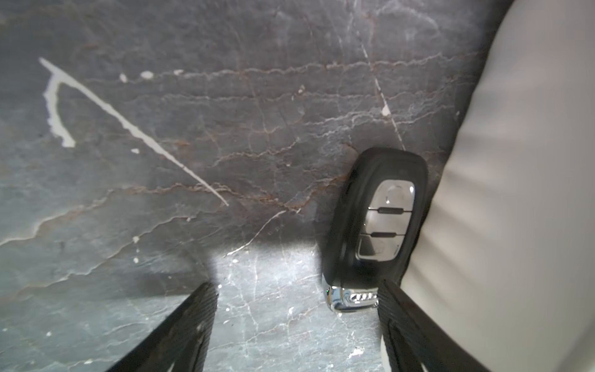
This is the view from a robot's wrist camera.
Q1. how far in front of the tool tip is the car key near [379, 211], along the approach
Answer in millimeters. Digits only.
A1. 9

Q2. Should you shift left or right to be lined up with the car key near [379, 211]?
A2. right

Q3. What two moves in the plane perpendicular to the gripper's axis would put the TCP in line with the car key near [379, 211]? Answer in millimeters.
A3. right by 34, then up by 38

